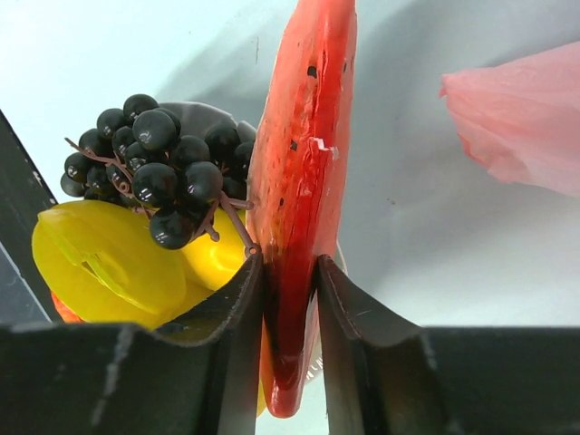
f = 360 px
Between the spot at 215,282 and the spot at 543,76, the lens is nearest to the spot at 543,76.
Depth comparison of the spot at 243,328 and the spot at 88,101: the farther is the spot at 88,101.
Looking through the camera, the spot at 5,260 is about 40.4 centimeters away.
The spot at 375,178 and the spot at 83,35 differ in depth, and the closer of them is the spot at 375,178.
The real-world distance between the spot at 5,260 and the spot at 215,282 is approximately 35.1 centimeters.
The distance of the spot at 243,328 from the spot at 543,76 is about 11.2 centimeters.
